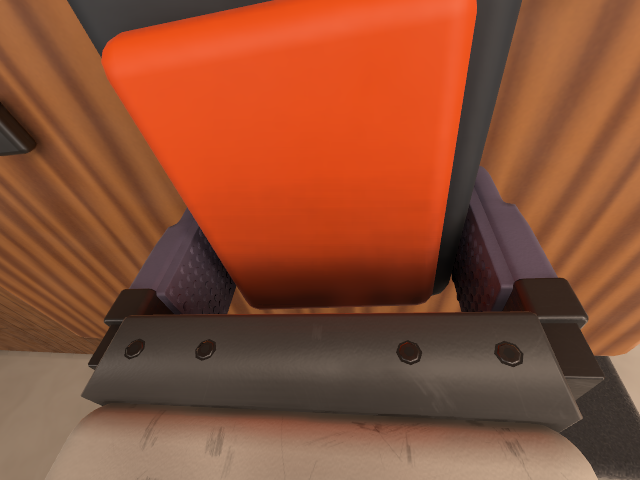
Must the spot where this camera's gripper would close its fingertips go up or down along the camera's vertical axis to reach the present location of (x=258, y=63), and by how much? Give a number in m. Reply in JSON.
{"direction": "up", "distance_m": 0.019}

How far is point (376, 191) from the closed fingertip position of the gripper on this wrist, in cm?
6.1

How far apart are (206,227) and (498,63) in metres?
0.077

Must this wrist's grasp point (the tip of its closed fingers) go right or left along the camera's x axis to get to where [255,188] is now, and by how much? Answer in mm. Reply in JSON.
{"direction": "left", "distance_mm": 22}

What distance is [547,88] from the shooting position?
5.19 inches

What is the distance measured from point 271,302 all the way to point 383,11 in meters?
0.088

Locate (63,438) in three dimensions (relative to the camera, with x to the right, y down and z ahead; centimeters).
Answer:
(-203.0, 157.1, 242.3)

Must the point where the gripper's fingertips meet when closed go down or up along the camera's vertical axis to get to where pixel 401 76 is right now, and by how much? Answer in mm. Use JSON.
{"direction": "up", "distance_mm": 17}

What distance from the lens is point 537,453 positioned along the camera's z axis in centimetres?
4.6

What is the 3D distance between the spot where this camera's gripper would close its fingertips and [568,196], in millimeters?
139

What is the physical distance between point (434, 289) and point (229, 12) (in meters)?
0.106

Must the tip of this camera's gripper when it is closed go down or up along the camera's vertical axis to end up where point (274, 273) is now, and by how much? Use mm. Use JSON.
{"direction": "down", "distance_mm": 22}

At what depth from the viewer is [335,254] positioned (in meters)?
0.087

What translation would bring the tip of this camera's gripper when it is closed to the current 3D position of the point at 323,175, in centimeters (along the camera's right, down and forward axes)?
(-0.6, -0.3, -6.3)

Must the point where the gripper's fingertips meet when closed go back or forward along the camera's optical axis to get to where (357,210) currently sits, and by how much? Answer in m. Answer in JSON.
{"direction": "back", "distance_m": 0.056}

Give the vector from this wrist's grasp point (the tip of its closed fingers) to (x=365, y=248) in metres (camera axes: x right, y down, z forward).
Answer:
(0.006, 0.014, -0.047)

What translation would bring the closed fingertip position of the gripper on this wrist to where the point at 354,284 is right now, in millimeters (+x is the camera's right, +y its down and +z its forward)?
(4, 25, -34)

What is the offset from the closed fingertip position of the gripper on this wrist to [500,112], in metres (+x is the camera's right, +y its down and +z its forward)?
(0.077, -0.048, 0.011)

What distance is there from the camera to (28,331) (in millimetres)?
2628

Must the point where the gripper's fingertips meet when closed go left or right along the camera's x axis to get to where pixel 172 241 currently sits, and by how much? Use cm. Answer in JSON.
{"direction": "left", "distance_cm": 5.7}
